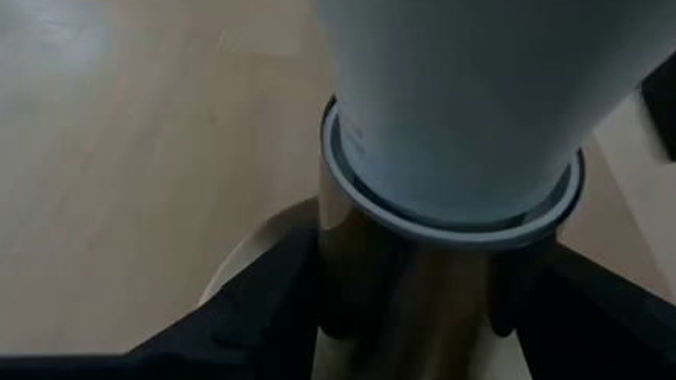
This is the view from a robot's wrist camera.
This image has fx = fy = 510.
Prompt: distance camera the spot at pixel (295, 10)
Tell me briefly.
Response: Roughly 24.2cm.

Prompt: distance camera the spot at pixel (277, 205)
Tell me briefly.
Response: Roughly 15.9cm.

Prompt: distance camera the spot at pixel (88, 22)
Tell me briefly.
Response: Roughly 21.7cm.

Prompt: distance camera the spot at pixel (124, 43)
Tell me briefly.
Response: Roughly 21.0cm.

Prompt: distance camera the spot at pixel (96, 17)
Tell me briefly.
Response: Roughly 22.1cm.

